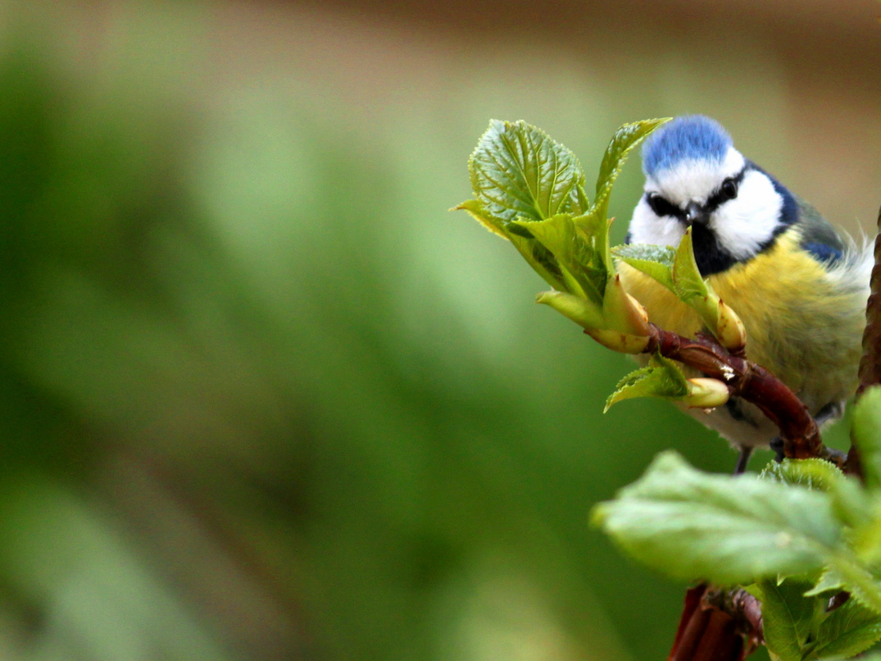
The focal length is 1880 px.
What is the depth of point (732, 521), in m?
0.36
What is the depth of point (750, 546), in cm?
35.8
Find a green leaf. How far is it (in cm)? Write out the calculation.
Position in the image: (719, 525)
Opposite edges: (595, 512), (839, 537)
Apparent size = sqrt((839 - 595)^2 + (537 - 512)^2) = 245 px
Actual size ≈ 4.7 cm
Distance from the camera = focal length * actual size / apparent size = 1880 * 4.7 / 245 = 36.1 cm
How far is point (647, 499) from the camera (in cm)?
36.3
